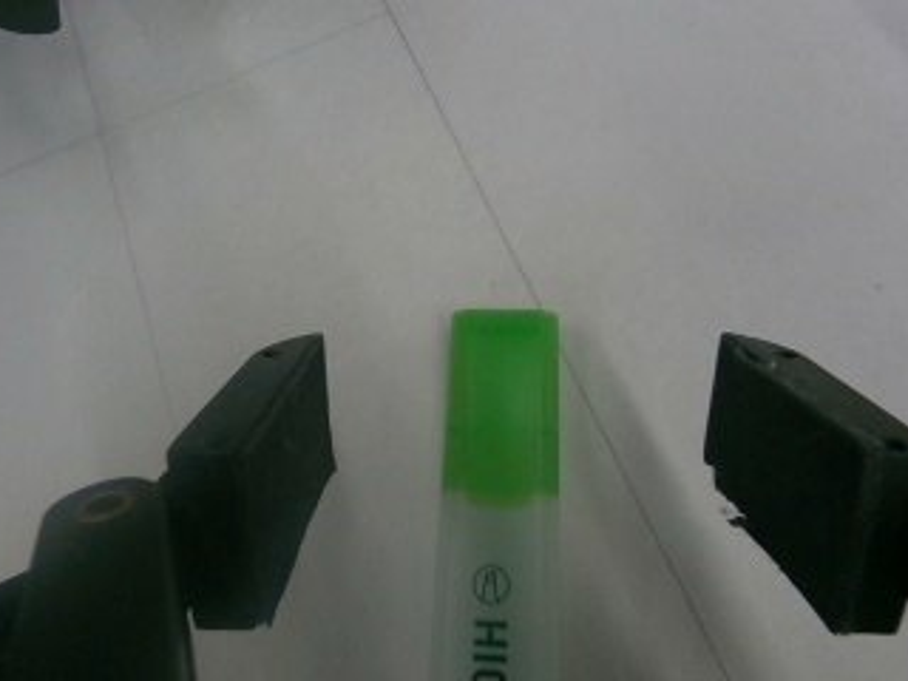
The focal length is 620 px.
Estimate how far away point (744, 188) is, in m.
0.150
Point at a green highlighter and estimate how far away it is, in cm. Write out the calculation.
Position in the image: (497, 563)
Edge pixels: (444, 495), (557, 495)
Apparent size = 557 - 444 = 113 px
Physical size ≈ 2.2 cm
Depth = focal length * physical size / apparent size = 620 * 2.2 / 113 = 12.1 cm
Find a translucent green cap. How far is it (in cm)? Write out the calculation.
Position in the image: (500, 444)
Edge pixels: (500, 310), (500, 503)
Apparent size = 503 - 310 = 193 px
Physical size ≈ 4.0 cm
Depth = focal length * physical size / apparent size = 620 * 4.0 / 193 = 12.8 cm
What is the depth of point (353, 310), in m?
0.151
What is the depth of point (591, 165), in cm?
15.7
